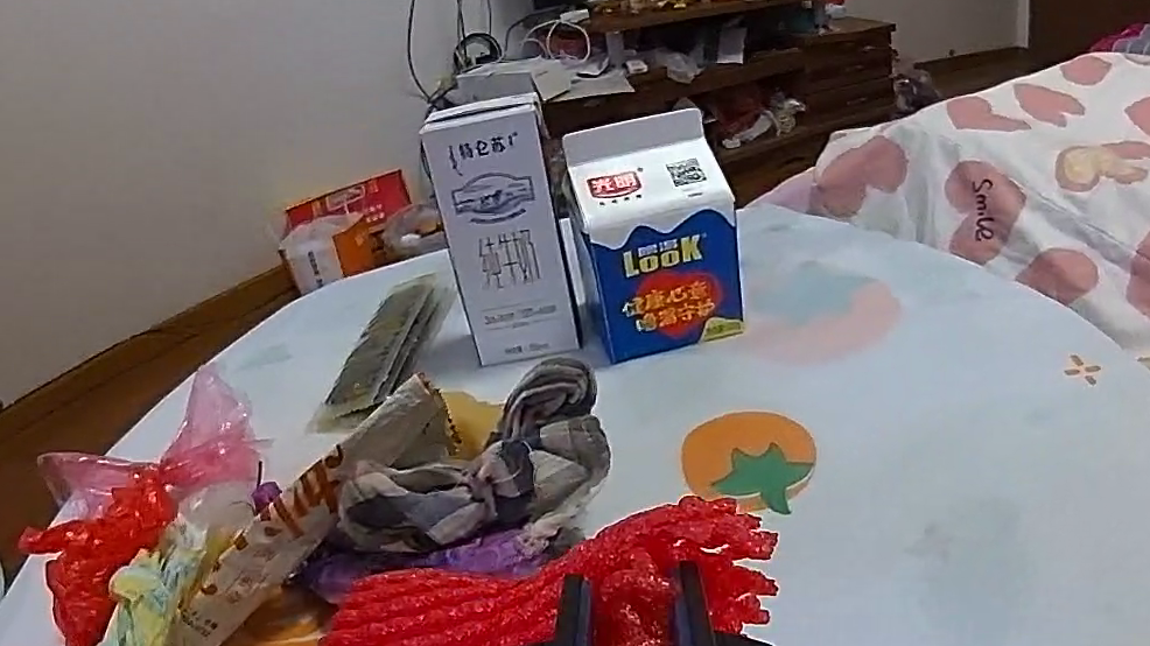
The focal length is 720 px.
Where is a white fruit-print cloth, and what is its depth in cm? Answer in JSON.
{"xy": [1093, 199], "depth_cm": 61.4}
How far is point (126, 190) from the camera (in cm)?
154.9
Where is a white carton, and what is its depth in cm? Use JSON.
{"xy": [484, 152], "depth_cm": 30.7}
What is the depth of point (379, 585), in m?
0.17
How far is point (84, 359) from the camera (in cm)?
168.4
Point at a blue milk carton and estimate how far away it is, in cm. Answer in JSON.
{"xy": [652, 199], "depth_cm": 32.0}
